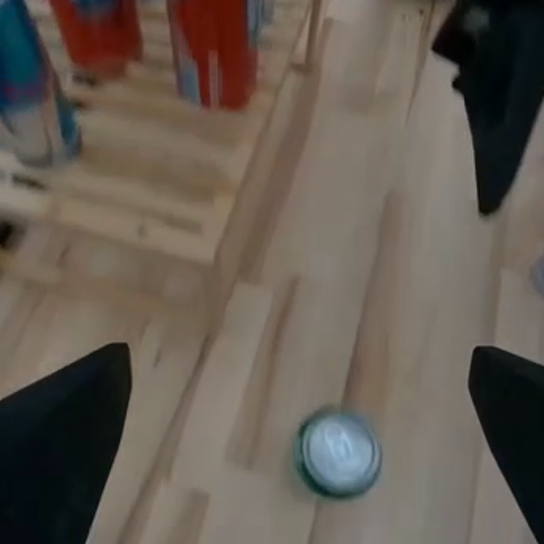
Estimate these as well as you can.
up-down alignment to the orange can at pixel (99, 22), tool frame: Up by 11.2 centimeters
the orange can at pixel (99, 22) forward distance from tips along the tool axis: 32.0 centimeters
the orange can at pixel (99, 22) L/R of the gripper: Left
